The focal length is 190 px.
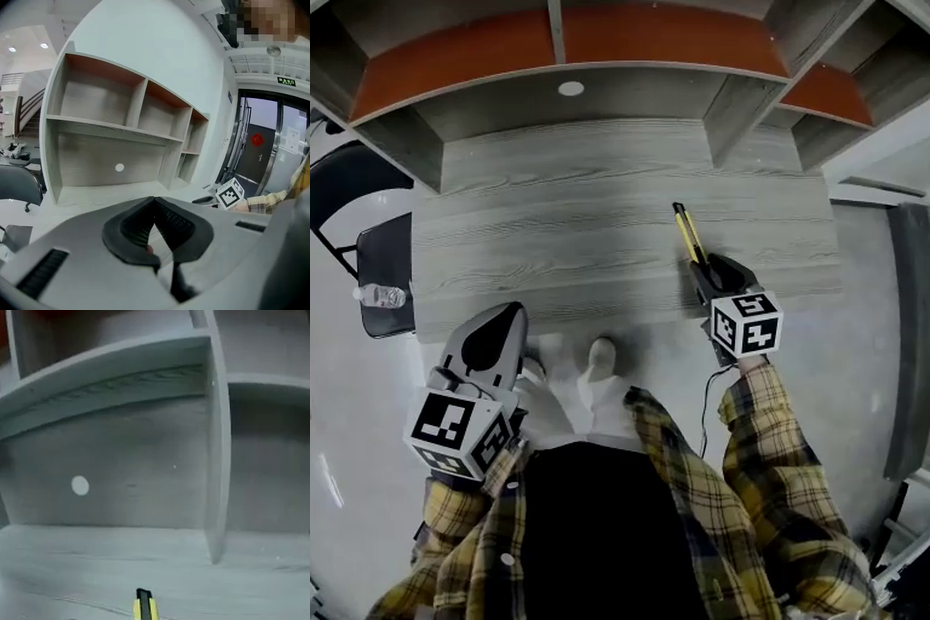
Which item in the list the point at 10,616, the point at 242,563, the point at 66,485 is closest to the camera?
the point at 10,616

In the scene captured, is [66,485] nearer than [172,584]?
No

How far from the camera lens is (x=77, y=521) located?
0.446 metres

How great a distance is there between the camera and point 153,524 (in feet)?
1.380

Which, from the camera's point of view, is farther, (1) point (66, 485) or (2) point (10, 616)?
(1) point (66, 485)

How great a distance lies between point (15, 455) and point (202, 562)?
0.530 m

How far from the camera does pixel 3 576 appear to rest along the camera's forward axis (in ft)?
0.725

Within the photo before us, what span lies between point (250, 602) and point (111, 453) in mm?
366

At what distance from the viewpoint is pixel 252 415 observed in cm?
38.0

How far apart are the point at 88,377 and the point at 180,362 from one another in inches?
6.51

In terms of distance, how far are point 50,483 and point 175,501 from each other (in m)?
0.323

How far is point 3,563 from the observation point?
0.260 metres

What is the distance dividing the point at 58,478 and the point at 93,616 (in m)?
0.359

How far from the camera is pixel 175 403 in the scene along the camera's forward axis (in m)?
0.384

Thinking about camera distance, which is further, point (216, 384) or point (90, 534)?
point (90, 534)

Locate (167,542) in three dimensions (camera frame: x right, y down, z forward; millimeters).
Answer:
(30, 149, 350)

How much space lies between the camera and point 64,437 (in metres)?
0.419

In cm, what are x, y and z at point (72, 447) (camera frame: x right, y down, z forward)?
(-18.9, -4.9, 42.0)

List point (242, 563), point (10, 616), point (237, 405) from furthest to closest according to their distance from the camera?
point (237, 405), point (242, 563), point (10, 616)

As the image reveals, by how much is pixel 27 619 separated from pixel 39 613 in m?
0.018

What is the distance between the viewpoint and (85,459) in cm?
42.1

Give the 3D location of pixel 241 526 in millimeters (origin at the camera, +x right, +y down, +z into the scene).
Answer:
(199, 126, 406)

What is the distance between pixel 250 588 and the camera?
22.1cm
